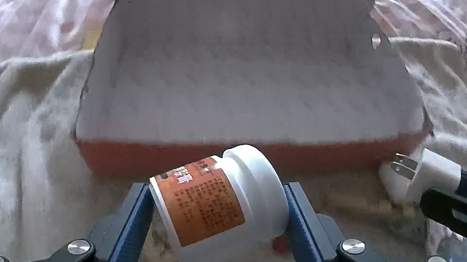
To fit around the orange label, the fingers should spread 0.9 in.
The depth of the orange label is 3.7 in.
